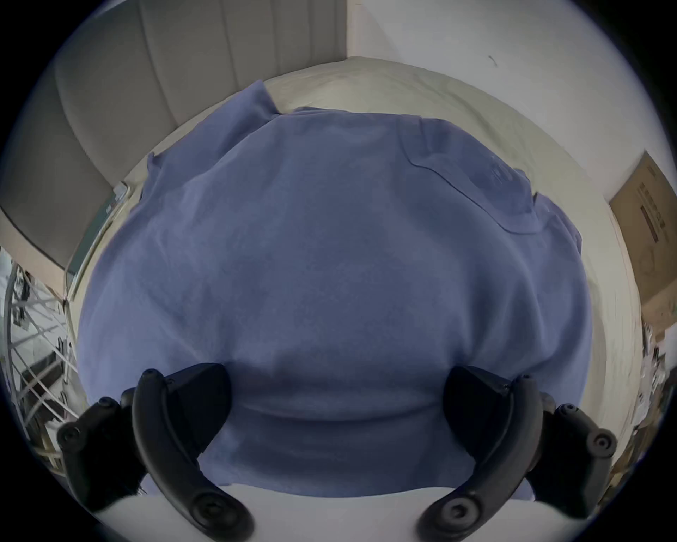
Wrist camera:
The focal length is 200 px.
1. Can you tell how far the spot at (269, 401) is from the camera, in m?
0.074 m.
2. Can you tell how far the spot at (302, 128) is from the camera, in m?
0.143 m.
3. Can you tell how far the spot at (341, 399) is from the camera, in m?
0.075 m.
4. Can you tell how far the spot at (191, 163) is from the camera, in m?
0.146 m.
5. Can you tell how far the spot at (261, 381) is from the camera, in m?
0.077 m.
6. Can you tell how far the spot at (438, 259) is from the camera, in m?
0.100 m.
